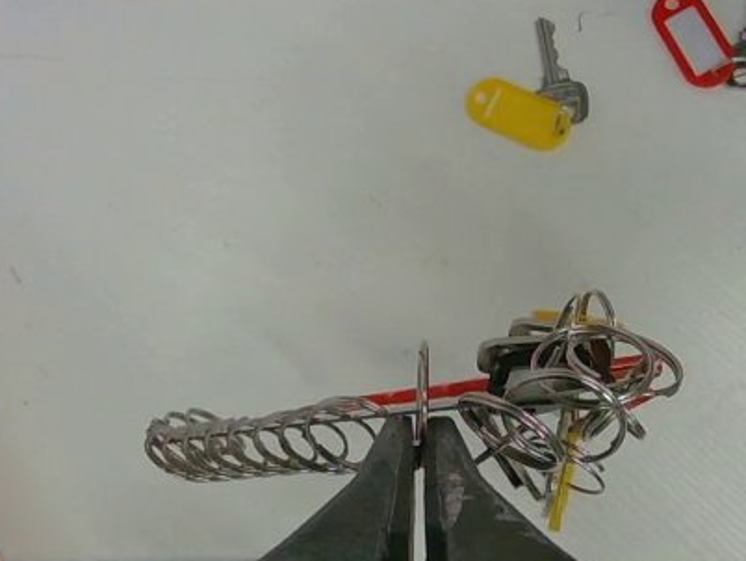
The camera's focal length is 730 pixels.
(1) With the camera turned upside down around its lens axis, which side of the yellow-tagged key seen at (507, 108) would the red tag seen at (693, 38) be on, left or right?
Options: left | right
Solution: left
(2) A pointer held at the red tag seen at (693, 38) should indicate the yellow-tagged key seen at (507, 108). Which way in the image does it aim horizontally, right or left?
Options: left | right
Solution: left
